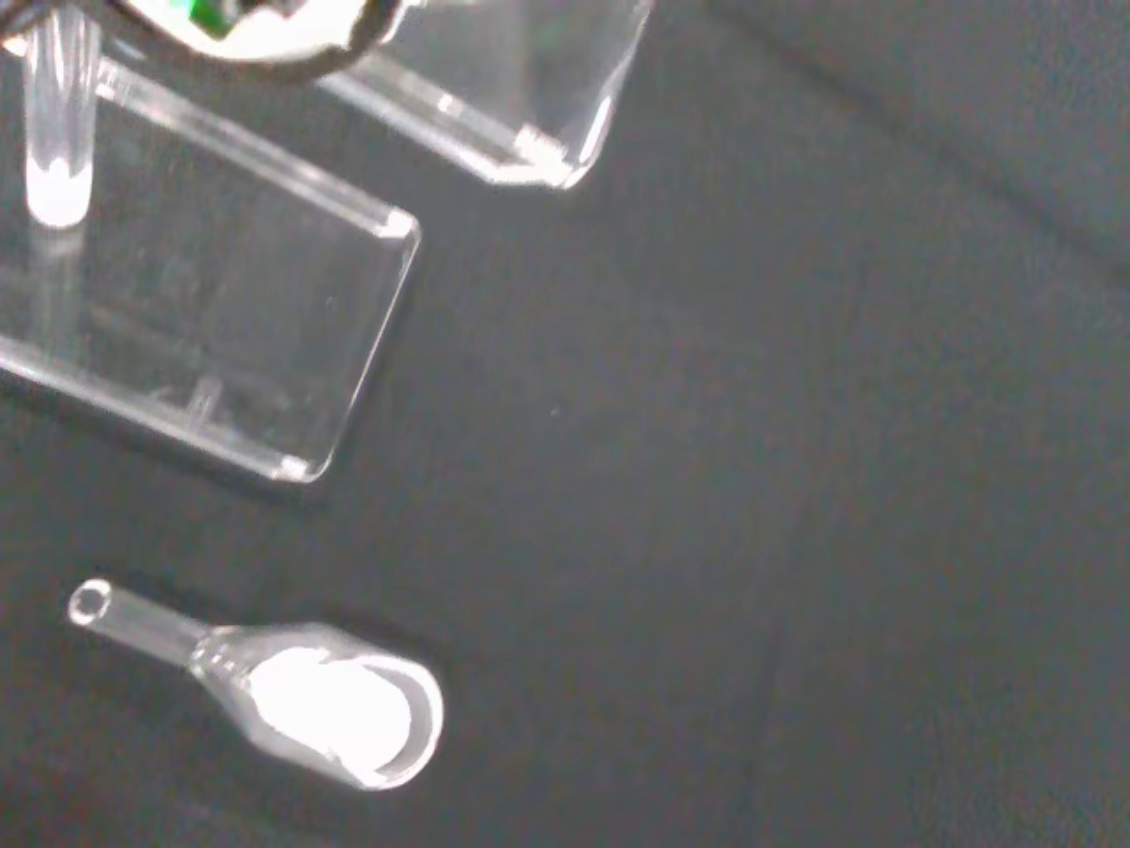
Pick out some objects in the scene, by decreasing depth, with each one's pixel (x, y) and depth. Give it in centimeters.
clear plastic tray: [221, 294]; 33.4 cm
clear plastic tray: [507, 90]; 17.3 cm

